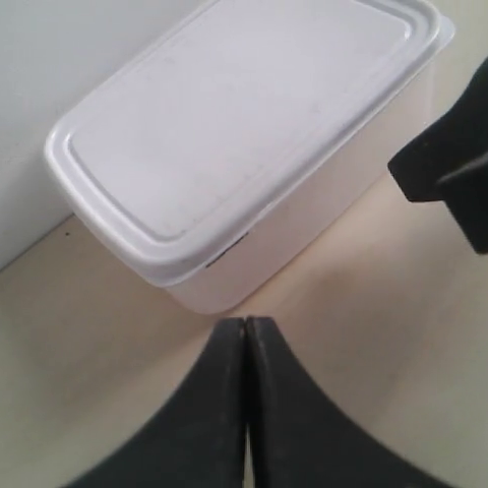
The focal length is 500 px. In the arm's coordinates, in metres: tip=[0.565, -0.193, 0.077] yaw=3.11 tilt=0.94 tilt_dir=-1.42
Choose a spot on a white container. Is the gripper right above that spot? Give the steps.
White container: pixel (206, 163)
Going straight down, the gripper lands at: (305, 433)
Offset right in the picture ≈ -0.029 m
Offset up in the picture ≈ 0.101 m
Picture right, in the arm's axes = (cos(yaw), sin(yaw)) = (cos(3.11), sin(3.11)) = (-1.000, 0.032)
Picture up, in the arm's axes = (-sin(yaw), cos(yaw)) = (-0.032, -1.000)
Move = offset right * picture right + offset up * picture up = -0.029 * (-1.000, 0.032) + 0.101 * (-0.032, -1.000) = (0.026, -0.102) m
Goal = tip + move = (0.565, -0.193) + (0.026, -0.102) = (0.591, -0.295) m
Length of the move = sqrt(0.026^2 + (-0.102)^2) = 0.105 m
Lined up (within 0.02 m)? 0.105 >= 0.02, so no
